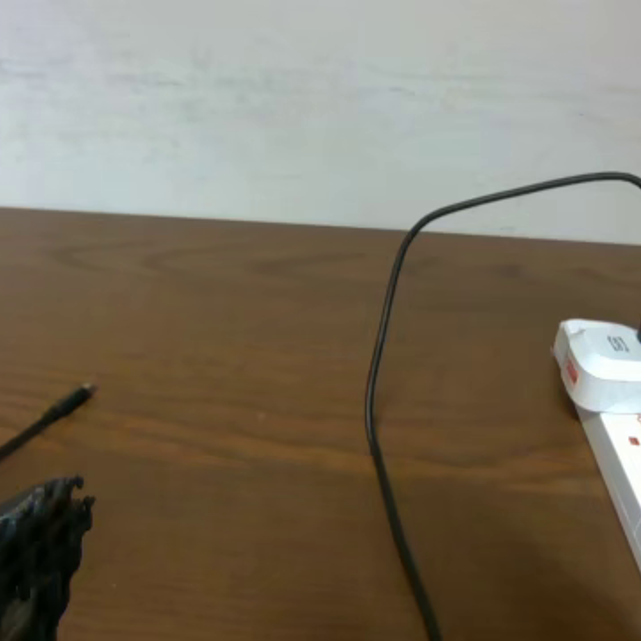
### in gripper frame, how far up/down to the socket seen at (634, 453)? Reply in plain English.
The TCP, moving up or down in gripper coordinates to center on the socket seen at (634, 453), needs to go 12.3 cm down.

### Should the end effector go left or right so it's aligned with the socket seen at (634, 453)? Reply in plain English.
To grasp the socket seen at (634, 453), the jaws have to slide right.

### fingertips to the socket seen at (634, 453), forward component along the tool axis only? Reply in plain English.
The forward distance from the fingertips along the gripper's axis to the socket seen at (634, 453) is 18.0 cm.

